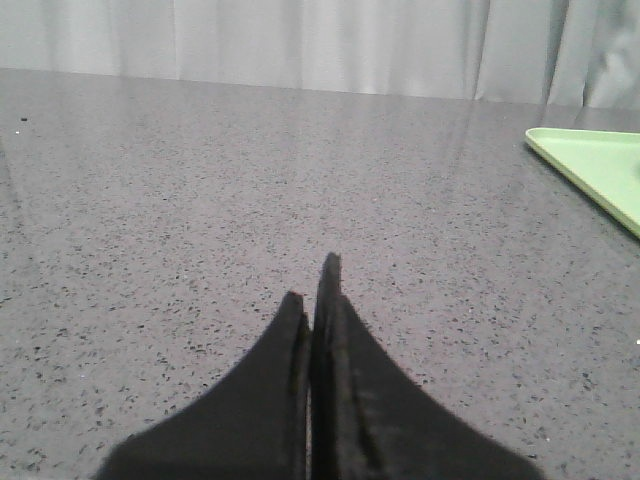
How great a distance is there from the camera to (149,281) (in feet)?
0.86

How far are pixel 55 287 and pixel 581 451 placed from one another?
24.7 cm

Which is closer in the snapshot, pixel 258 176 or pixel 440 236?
pixel 440 236

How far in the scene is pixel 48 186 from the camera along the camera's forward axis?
365 mm

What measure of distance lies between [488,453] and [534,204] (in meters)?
0.36

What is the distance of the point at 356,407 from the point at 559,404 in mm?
165

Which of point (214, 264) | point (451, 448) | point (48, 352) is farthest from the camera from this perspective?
point (214, 264)

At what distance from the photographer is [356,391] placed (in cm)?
7.6

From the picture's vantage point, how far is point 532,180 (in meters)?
0.43

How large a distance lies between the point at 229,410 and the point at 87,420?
14.1 centimetres

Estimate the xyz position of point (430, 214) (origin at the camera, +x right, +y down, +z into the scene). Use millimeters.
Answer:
(80, -2, 358)

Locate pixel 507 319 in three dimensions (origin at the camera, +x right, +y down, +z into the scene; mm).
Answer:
(95, 52, 250)

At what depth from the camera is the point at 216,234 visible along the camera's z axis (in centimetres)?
31.4

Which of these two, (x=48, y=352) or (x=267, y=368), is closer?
(x=267, y=368)

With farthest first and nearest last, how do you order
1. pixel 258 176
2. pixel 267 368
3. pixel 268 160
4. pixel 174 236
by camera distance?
1. pixel 268 160
2. pixel 258 176
3. pixel 174 236
4. pixel 267 368

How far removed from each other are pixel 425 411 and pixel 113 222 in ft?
0.95

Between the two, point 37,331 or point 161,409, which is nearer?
point 161,409

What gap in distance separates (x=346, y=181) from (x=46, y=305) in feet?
0.79

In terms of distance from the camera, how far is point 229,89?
2.292ft

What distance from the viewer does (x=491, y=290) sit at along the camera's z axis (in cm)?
27.4

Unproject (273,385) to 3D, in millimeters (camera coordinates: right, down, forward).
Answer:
(-7, 26, 77)

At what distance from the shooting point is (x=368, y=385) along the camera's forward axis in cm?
7.8

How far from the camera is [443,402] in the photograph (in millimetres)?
198
